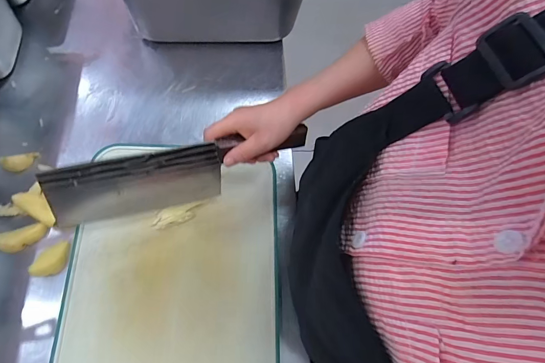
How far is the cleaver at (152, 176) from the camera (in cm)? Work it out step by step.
Opposite edges: (38, 183), (242, 142)
Actual size: about 25.6 cm
Size in the image = sqrt((242 - 38)^2 + (183 - 142)^2) = 208 px
Focal length: about 340 px
Depth = focal length * actual size / size in the image = 340 * 25.6 / 208 = 41.8 cm
